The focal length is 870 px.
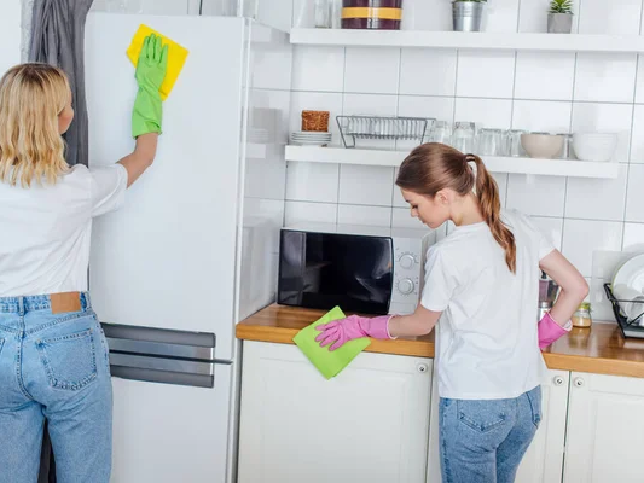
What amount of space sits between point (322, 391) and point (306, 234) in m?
0.50

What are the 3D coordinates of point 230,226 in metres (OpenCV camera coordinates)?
(-0.26, -0.04, 2.48)

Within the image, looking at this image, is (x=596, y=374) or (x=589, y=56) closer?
(x=596, y=374)

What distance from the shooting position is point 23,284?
6.35 ft

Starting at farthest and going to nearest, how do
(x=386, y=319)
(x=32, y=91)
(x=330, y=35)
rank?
(x=330, y=35) → (x=386, y=319) → (x=32, y=91)

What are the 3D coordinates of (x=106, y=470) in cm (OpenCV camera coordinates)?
(-53, 57, 214)

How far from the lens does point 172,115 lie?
8.07ft

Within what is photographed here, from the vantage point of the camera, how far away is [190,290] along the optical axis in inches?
99.2

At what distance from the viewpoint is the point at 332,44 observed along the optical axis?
2.79 meters

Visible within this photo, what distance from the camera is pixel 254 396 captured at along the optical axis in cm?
261

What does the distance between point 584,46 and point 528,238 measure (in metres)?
0.80

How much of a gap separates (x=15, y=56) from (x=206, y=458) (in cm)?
126

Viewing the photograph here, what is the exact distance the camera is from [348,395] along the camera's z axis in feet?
8.35

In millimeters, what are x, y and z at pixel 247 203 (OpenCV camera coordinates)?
(-220, -112, 2553)

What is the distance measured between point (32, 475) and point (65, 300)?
0.44m

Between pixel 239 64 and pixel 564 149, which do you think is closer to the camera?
pixel 239 64

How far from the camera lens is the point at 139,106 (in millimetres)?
2421

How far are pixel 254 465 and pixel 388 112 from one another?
126cm

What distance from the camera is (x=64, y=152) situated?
2294 millimetres

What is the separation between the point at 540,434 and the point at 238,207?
1.07 meters

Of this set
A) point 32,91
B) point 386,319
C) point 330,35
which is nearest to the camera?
point 32,91

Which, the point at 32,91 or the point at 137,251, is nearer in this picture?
the point at 32,91

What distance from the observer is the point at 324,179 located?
3071 millimetres
